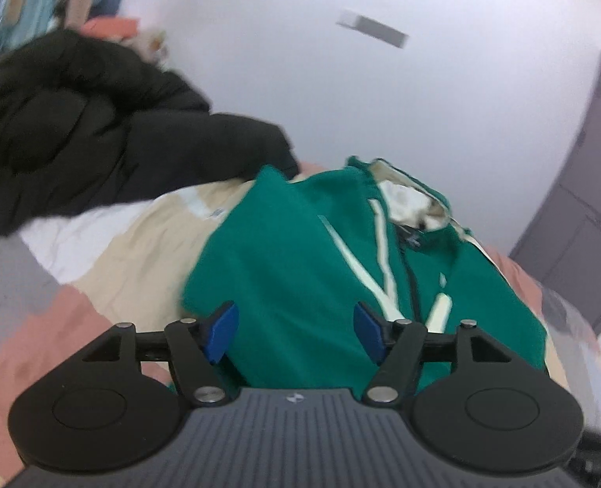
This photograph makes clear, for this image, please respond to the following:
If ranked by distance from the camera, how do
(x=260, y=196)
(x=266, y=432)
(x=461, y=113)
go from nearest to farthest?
(x=266, y=432), (x=260, y=196), (x=461, y=113)

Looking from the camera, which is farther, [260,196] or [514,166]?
[514,166]

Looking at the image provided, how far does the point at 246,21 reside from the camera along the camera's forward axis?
111.2cm

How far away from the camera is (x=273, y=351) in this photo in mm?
199

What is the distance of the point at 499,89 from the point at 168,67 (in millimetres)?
1769

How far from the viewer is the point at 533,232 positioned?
136.7 centimetres

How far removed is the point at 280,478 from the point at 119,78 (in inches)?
17.79

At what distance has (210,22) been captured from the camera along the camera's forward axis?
3.663ft

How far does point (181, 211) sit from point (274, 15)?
129.8cm

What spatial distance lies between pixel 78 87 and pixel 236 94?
1.22 metres

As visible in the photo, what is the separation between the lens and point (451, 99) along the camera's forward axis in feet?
3.99

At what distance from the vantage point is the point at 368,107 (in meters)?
1.30

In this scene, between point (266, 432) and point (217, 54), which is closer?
point (266, 432)

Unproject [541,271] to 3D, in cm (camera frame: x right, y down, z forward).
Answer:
(135.0, 15.4, 123.1)

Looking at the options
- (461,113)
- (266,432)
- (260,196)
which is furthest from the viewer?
(461,113)

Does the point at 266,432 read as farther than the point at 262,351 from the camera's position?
No

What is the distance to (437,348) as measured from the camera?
0.306 ft

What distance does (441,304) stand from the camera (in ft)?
1.23

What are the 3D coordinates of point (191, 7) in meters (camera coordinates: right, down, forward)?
(-0.558, -1.217, 1.064)

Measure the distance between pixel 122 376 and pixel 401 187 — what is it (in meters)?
0.60

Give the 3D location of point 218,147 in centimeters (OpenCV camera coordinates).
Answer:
(-11.8, -14.0, 39.7)

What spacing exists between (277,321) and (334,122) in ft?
4.37

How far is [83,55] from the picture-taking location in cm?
22.6
